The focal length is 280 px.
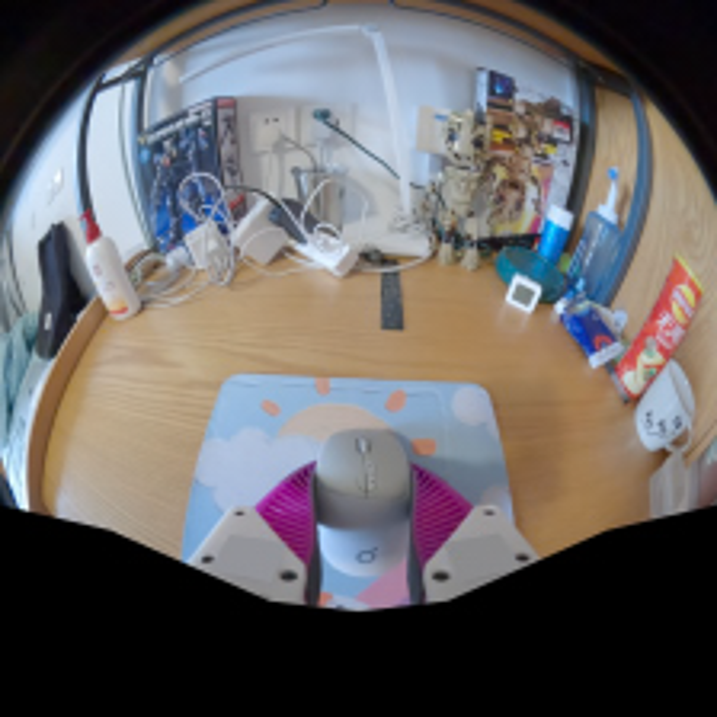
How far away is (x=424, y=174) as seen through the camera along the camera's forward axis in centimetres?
39.1

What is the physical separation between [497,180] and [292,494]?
0.486m

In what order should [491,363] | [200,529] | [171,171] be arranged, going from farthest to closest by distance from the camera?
[171,171] > [491,363] > [200,529]

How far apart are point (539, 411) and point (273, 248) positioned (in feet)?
1.338

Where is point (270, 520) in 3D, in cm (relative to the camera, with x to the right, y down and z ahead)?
(-3.3, 6.1, 8.8)

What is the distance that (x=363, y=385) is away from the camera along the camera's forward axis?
255 mm

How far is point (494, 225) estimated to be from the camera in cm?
40.6

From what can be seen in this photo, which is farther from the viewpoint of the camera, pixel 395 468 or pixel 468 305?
pixel 468 305

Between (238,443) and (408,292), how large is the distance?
10.43 inches

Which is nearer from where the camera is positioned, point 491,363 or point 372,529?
point 372,529

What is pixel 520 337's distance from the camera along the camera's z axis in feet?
0.986

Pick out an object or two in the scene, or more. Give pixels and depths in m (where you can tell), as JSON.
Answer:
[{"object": "white bottle", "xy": [110, 270]}, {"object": "wooden table", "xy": [161, 369], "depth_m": 0.266}, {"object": "red packet", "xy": [664, 321]}, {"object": "small black bar", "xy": [392, 299], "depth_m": 0.340}, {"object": "pastel patterned mouse mat", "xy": [305, 417], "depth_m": 0.233}, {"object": "small white cube", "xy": [523, 292], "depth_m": 0.323}]

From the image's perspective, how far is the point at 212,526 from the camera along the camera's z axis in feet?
0.538

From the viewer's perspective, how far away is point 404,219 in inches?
16.24

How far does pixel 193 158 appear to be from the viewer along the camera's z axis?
308 millimetres

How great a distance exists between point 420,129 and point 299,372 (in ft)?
1.299

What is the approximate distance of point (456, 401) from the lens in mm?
243

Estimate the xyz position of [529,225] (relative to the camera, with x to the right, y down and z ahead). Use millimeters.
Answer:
(306, -237, 391)
